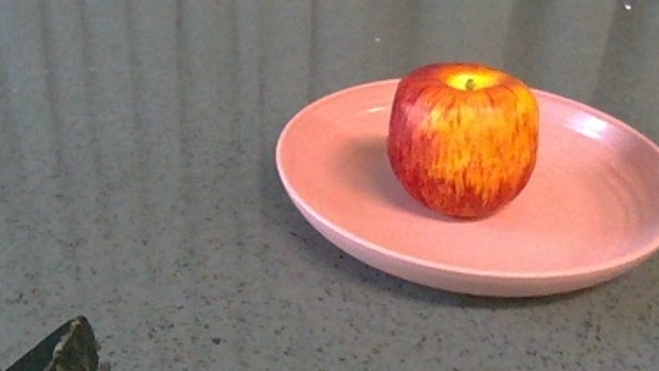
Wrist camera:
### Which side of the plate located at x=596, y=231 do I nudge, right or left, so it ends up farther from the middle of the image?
left

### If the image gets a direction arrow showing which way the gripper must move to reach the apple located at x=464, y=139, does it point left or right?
right

